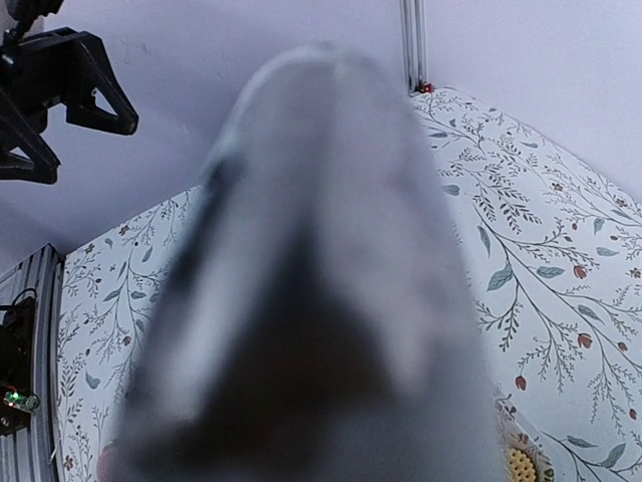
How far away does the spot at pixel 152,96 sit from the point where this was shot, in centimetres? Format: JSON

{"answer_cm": 41.3}

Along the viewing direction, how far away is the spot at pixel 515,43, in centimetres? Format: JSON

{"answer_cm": 37.9}

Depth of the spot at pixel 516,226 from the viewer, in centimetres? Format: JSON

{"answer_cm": 31.9}

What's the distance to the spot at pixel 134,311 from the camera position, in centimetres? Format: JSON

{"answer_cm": 32.8}

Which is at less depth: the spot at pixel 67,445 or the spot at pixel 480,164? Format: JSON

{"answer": "spot at pixel 67,445"}

